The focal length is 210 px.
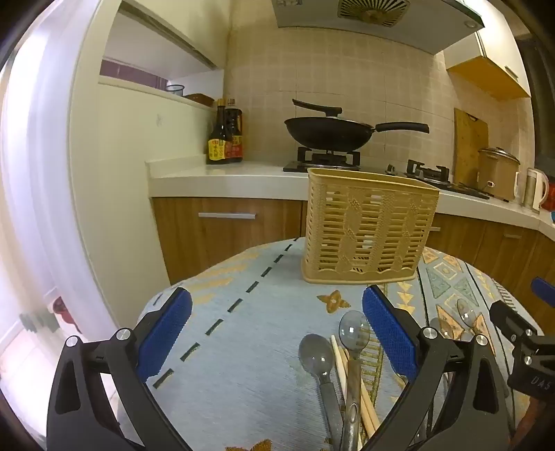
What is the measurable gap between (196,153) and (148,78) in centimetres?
79.8

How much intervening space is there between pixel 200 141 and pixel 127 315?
2.221 ft

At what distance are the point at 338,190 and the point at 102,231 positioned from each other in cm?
45.2

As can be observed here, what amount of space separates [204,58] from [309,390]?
3.641ft

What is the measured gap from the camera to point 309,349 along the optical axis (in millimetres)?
184

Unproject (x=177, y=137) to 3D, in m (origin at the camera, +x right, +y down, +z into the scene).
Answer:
(-0.329, -0.303, 0.595)

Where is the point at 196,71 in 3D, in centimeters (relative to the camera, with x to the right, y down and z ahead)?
(-42.3, -82.3, 82.1)

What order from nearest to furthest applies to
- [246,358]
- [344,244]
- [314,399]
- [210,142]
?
[314,399], [246,358], [344,244], [210,142]

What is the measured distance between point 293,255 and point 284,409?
0.256m

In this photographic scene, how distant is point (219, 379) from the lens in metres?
0.150

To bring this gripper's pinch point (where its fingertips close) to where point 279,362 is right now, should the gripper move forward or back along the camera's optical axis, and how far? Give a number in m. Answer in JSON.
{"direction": "forward", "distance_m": 0.041}

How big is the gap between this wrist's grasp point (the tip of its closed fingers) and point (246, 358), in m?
0.102

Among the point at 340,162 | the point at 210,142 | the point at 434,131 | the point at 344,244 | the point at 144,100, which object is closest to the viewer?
the point at 344,244

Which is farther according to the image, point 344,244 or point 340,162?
point 340,162

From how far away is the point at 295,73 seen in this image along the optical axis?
0.842 metres

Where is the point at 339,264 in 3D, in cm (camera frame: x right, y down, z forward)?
(8.3, 4.6, 27.6)

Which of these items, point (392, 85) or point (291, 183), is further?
point (392, 85)

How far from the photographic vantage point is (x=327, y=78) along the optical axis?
2.731 ft

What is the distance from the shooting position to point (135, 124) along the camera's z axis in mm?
389

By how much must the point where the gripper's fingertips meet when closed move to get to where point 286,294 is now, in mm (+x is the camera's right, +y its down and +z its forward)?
(12, 48, 135)

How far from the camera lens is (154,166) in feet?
1.605

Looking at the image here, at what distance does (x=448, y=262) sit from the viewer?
1.070 feet

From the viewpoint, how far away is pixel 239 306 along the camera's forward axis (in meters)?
0.241

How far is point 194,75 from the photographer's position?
854mm

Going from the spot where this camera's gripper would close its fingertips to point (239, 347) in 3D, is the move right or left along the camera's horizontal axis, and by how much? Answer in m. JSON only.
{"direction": "left", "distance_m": 0.037}

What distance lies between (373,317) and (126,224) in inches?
20.61

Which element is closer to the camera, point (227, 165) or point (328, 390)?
point (328, 390)
